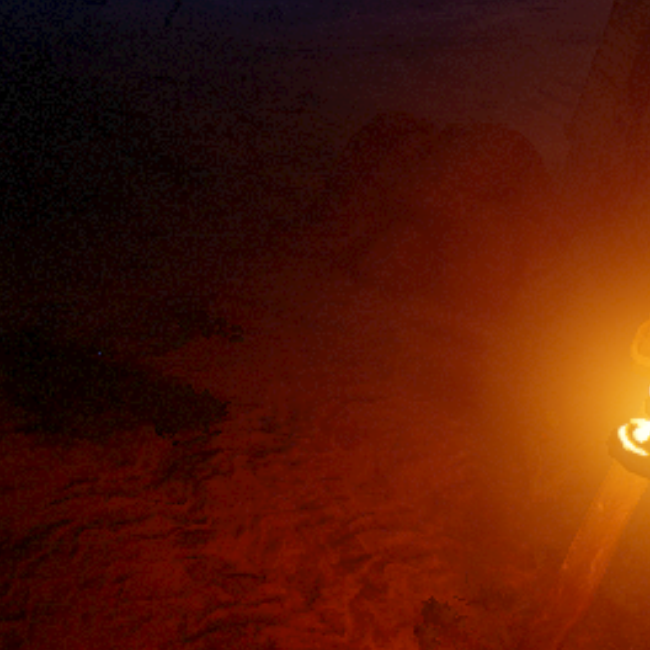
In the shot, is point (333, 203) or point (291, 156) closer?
point (333, 203)

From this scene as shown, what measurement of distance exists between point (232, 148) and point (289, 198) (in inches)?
92.7

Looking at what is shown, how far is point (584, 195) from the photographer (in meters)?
13.0

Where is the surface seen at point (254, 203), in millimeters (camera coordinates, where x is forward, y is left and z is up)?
(11322, 1079, 1701)

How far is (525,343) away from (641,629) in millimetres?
3363

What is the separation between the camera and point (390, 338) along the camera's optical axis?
8279 millimetres

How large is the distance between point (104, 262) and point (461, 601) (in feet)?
17.8

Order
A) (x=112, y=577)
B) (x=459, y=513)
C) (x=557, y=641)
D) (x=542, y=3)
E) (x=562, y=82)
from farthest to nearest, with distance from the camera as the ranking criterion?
(x=542, y=3)
(x=562, y=82)
(x=459, y=513)
(x=112, y=577)
(x=557, y=641)

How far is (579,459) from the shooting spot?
692 cm

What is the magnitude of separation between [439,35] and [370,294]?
1746cm

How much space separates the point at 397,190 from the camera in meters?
9.52

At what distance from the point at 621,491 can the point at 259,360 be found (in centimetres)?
400

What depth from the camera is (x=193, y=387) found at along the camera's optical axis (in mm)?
6606

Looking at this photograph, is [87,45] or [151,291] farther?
[87,45]

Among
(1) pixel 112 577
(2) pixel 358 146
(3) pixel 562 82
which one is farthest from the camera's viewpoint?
(3) pixel 562 82

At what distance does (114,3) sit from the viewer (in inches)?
1068

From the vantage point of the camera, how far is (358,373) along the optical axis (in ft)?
24.5

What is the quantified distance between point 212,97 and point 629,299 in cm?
1052

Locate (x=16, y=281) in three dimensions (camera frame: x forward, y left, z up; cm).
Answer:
(764, 315, 43)

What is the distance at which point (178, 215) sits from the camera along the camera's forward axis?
33.8ft

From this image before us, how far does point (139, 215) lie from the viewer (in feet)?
33.0

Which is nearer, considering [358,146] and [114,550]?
[114,550]

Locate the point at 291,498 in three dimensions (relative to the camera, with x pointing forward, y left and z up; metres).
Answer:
(5.57, 0.27, -1.25)
